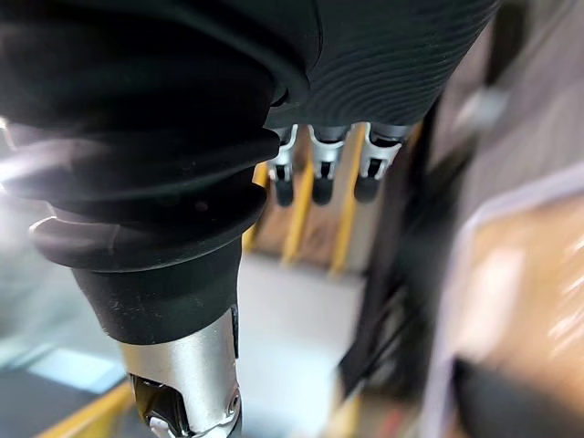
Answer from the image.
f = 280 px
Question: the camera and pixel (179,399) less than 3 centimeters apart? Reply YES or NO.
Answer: NO

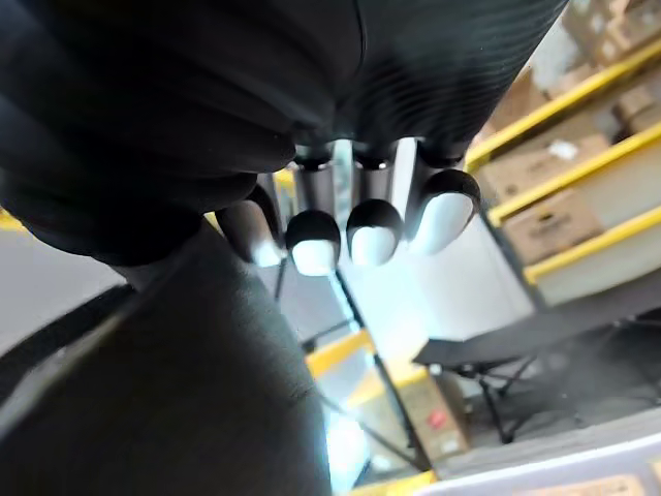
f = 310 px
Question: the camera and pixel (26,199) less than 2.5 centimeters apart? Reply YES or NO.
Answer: NO

